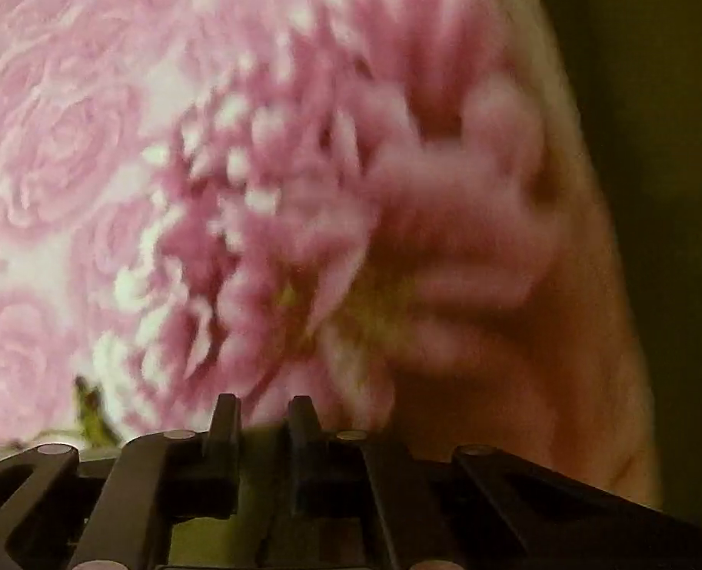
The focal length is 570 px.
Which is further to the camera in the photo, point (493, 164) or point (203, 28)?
point (203, 28)

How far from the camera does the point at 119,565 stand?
0.185ft

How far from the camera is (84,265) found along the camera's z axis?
25.8 cm

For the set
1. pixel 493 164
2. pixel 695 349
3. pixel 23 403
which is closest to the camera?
pixel 493 164

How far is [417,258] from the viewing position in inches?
7.11

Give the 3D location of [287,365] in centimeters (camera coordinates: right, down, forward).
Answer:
(-2.1, 2.7, 19.0)

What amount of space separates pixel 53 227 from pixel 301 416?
0.230 metres

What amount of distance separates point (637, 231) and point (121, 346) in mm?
672

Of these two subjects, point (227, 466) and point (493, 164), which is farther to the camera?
point (493, 164)

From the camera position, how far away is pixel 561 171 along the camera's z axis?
17.5 centimetres

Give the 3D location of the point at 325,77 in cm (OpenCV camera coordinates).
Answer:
(-0.9, -8.4, 22.2)

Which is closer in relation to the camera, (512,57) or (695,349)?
(512,57)

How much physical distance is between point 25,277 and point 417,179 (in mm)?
225

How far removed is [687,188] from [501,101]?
636 millimetres

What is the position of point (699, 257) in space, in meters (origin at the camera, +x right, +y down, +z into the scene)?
(0.452, -0.032, 0.641)

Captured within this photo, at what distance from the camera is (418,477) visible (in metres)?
0.084

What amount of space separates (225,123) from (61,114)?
0.501 ft

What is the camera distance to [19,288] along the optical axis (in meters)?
0.283

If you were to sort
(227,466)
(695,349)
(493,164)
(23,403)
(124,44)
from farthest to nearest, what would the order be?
(695,349), (124,44), (23,403), (493,164), (227,466)

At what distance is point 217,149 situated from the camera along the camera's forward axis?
9.38 inches

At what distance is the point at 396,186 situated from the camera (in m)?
0.192

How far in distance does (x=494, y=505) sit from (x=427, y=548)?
0.015m

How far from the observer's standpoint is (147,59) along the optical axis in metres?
0.291
